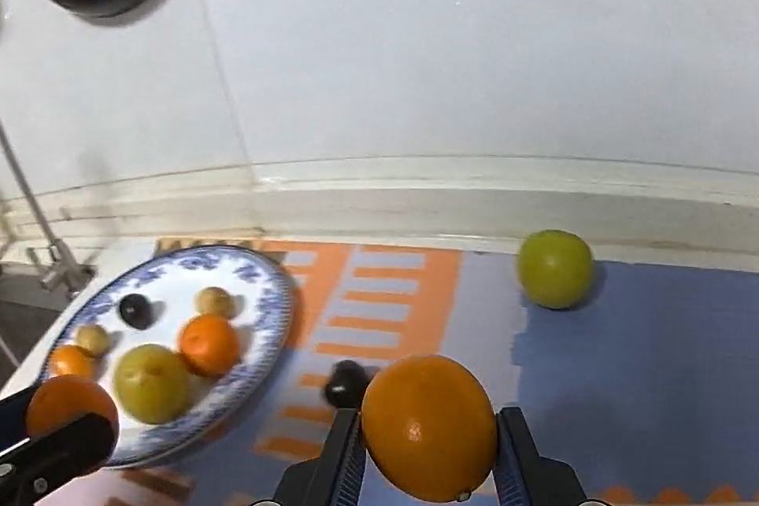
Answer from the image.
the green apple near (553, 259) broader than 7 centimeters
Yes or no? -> No.
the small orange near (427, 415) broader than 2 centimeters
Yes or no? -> Yes.
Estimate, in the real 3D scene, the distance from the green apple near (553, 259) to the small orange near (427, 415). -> Approximately 19.4 centimeters.
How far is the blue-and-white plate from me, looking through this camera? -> Approximately 37.3 centimeters.
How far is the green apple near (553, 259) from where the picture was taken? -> Approximately 27.8 centimeters.
